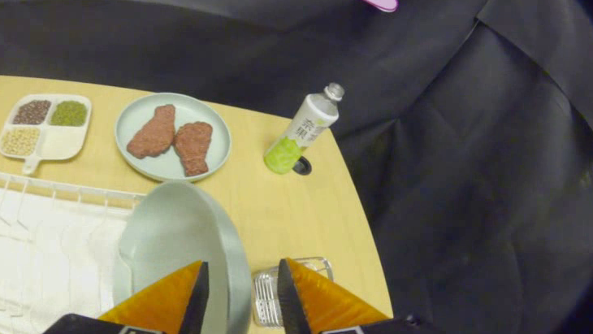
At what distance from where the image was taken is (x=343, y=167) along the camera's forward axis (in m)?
0.623

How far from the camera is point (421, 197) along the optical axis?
2.597 feet

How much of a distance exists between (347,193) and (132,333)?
1.756ft

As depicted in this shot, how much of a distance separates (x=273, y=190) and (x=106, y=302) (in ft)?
1.143

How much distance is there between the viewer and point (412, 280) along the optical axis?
749 millimetres

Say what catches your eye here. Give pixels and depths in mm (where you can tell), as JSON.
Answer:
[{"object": "pale green plate", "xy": [181, 236]}, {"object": "small clear basket", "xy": [269, 293]}, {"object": "light wooden table", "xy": [287, 220], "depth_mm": 445}, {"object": "white wire dish rack", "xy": [2, 245]}, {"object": "white divided tray", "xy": [45, 127], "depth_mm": 295}, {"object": "tilted plastic bottle", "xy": [305, 129], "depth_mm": 412}]

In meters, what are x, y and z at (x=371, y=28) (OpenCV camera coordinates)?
(0.212, -0.398, 0.560)

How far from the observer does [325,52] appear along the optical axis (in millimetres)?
598

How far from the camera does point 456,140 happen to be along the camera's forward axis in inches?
27.77

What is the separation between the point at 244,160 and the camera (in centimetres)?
48.6

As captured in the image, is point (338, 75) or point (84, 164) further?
point (338, 75)

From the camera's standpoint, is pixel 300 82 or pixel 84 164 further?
pixel 300 82

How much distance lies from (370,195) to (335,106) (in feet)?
2.114

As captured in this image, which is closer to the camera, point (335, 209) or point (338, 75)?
point (335, 209)

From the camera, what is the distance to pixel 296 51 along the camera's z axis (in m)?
0.577

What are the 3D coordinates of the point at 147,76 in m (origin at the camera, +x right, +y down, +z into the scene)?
(-0.342, -0.248, 0.509)

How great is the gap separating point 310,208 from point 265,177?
10.9 cm

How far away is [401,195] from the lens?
85.0 centimetres
